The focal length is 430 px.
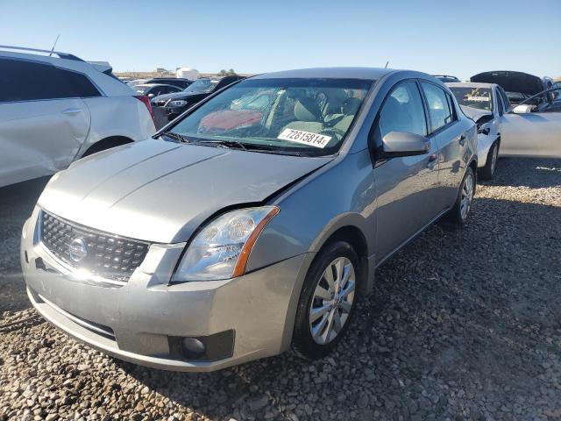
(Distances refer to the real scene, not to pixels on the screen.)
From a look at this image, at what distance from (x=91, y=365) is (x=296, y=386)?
44.9 inches

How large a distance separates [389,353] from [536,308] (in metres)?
1.30

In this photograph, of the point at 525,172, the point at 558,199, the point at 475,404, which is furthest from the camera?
the point at 525,172

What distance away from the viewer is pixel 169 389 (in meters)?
2.22

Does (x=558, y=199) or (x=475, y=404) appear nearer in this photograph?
(x=475, y=404)

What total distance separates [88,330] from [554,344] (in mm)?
2680

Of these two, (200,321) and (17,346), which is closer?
(200,321)

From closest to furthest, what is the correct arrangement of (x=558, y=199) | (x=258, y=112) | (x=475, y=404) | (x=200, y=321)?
(x=200, y=321) → (x=475, y=404) → (x=258, y=112) → (x=558, y=199)

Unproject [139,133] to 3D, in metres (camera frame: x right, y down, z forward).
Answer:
(-1.67, -0.91, 5.10)

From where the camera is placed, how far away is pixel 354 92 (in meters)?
3.00

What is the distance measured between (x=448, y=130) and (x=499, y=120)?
388 centimetres

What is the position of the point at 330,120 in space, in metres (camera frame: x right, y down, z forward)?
(0.33, -0.60, 2.89)

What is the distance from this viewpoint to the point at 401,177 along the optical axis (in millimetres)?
2986

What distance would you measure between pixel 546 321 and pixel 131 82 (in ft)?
67.6

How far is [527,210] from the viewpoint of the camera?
5.24 metres

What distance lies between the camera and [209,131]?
10.3 ft

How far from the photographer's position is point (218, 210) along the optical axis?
1989mm

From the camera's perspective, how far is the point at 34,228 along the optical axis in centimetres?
241

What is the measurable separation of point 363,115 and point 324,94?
45cm

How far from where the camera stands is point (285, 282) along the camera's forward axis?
6.56 feet

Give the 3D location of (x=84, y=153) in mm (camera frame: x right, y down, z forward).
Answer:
(-2141, -627, 4707)

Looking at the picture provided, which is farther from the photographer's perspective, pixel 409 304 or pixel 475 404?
pixel 409 304

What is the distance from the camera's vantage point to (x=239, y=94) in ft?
11.6
